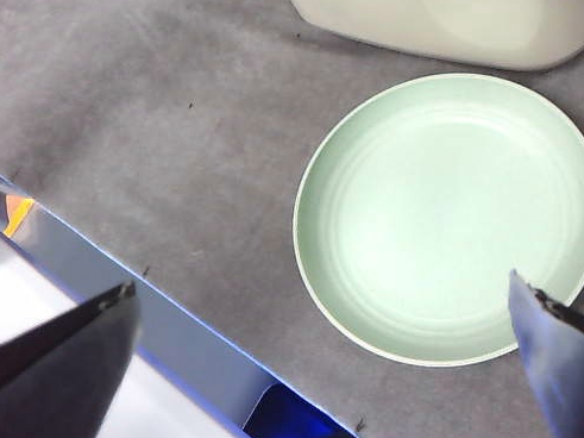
Please compare the plate at pixel (451,218) and the surface at (131,237) and say which is nearer to the camera. Answer in a sentence.
Answer: Between the surface at (131,237) and the plate at pixel (451,218), the nearer to the camera turns out to be the plate at pixel (451,218).
Tell me which of the surface at (267,231) and the surface at (578,287) sits nearer to the lens. Answer in a sentence.
Answer: Of the surface at (267,231) and the surface at (578,287), the lower depth value goes to the surface at (578,287).
Pick the nearer of the surface at (221,104) and the surface at (515,39). Answer in a sentence.
Answer: In the depth comparison of the surface at (221,104) and the surface at (515,39), the closer one is the surface at (515,39).
How far is it from the surface at (267,231) over to the surface at (221,104), in centimetres? Answer in a sentence.
Answer: The actual distance between the surface at (267,231) and the surface at (221,104) is close to 13.9 cm.
